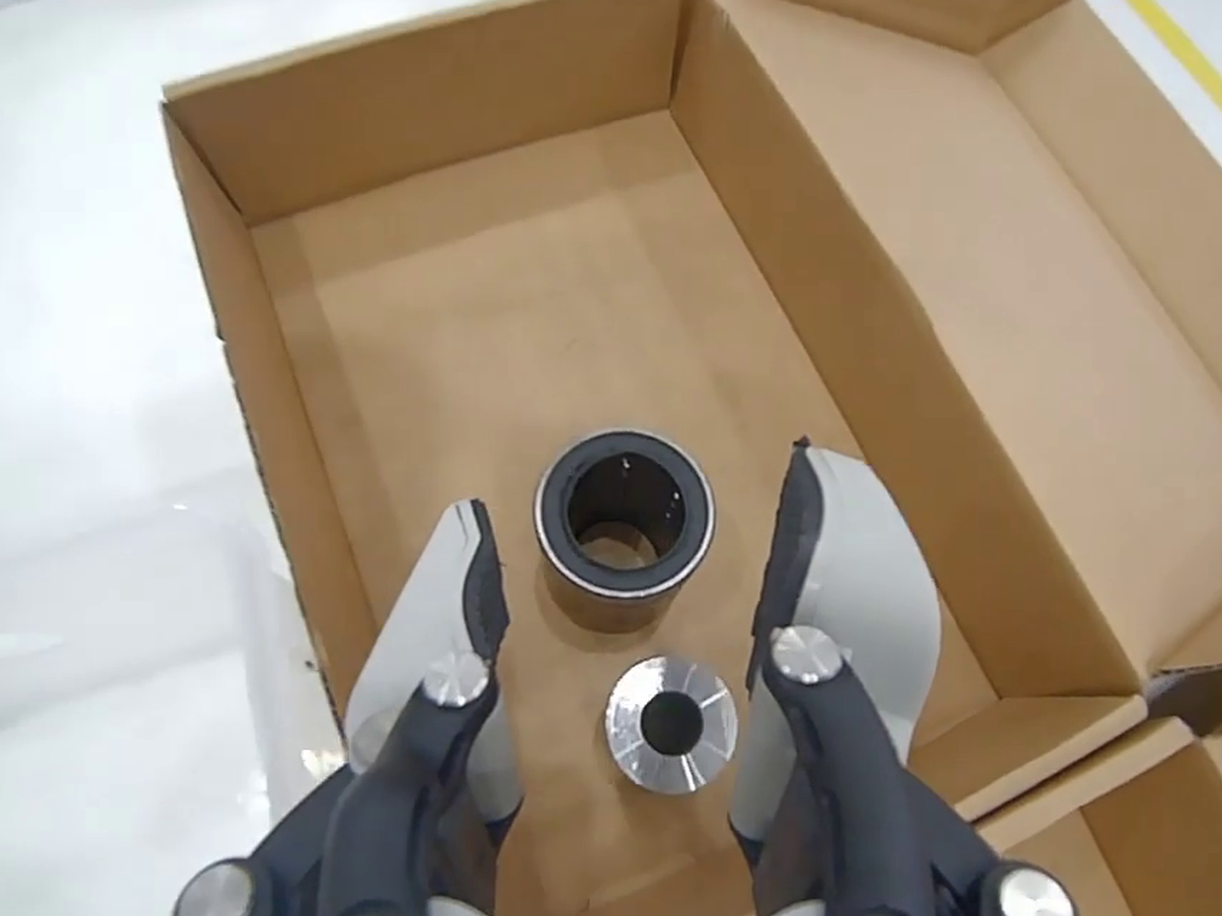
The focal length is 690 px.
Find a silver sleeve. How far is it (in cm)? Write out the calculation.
Location: (631, 732)
Edges: (671, 657), (671, 795)
Apparent size = 795 − 657 = 138 px
Actual size ≈ 3.8 cm
Distance from the camera = focal length × actual size / apparent size = 690 × 3.8 / 138 = 19.0 cm
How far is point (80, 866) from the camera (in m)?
0.21
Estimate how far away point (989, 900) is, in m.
0.07
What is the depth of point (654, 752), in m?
0.19
